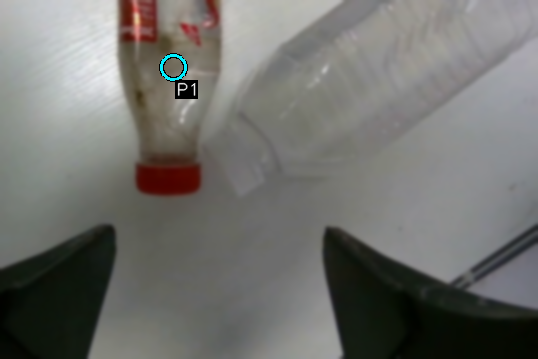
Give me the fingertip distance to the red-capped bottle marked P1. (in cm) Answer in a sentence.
The Euclidean distance from the gripper fingertips to the red-capped bottle marked P1 is 10.8 cm.

